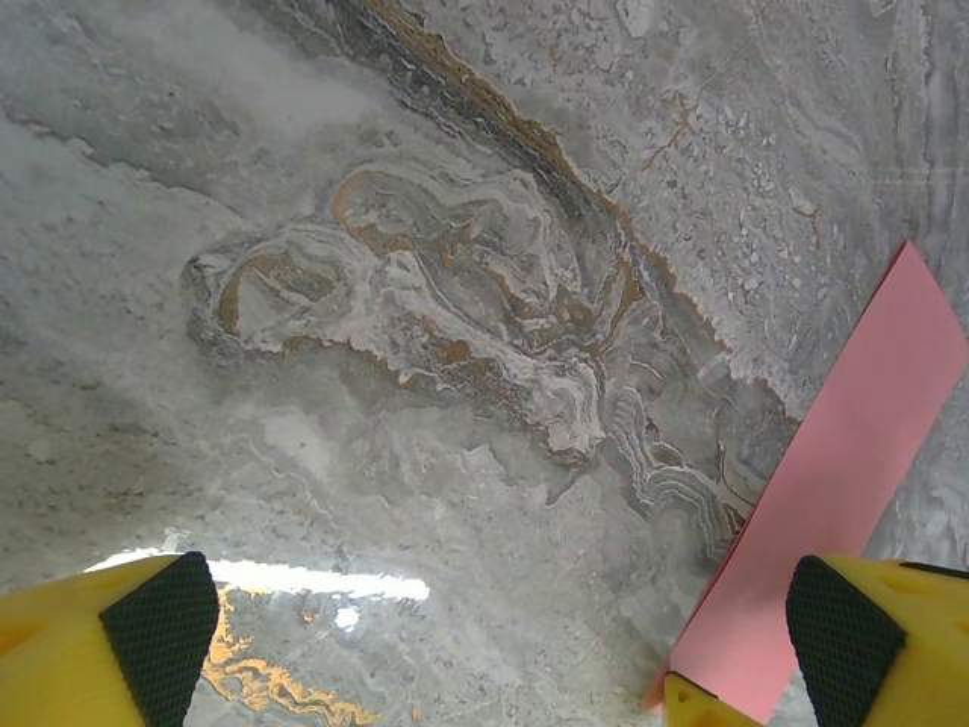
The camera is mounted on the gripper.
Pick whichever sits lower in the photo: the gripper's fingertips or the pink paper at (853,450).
The gripper's fingertips.
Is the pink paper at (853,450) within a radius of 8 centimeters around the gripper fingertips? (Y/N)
N.
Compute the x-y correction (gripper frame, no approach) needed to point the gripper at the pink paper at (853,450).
Right 14.0 centimeters; down 6.0 centimeters.
